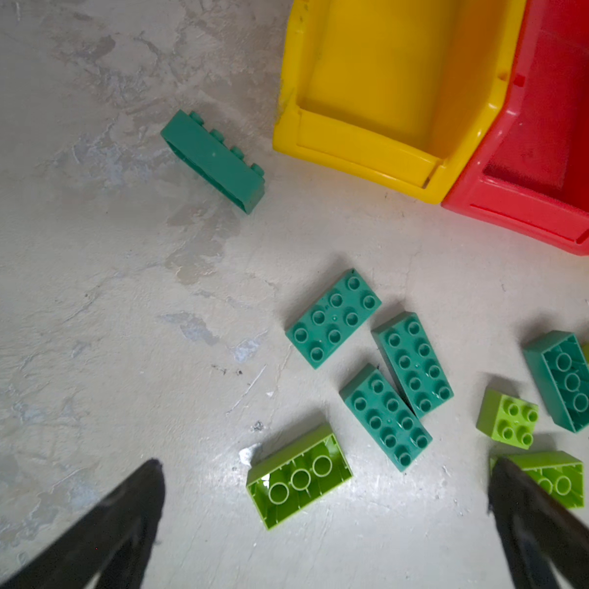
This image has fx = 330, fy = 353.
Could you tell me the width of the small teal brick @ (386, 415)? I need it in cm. 3.1cm
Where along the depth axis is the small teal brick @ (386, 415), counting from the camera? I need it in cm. 22.9cm
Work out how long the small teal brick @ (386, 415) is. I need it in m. 0.067m
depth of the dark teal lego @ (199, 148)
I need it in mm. 202mm
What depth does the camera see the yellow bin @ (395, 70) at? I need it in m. 0.252m
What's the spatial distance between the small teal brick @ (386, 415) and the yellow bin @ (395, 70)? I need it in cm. 24.0cm
